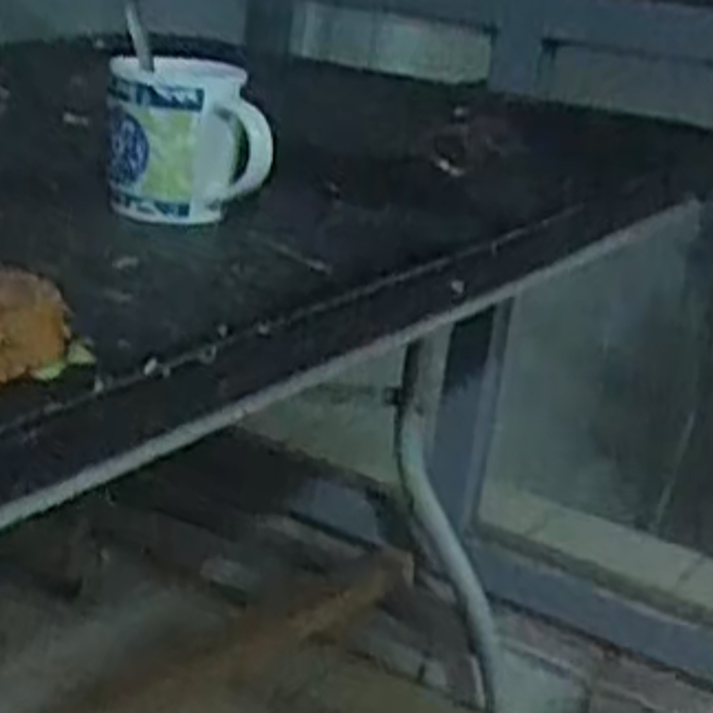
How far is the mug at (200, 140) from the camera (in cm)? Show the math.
Endpoints: (190, 56), (190, 225)
True size ≈ 10.4 cm
Apparent size = 225 - 56 = 169 px
Focal length ≈ 1340 px
Depth = focal length * true size / apparent size = 1340 * 10.4 / 169 = 82.5 cm
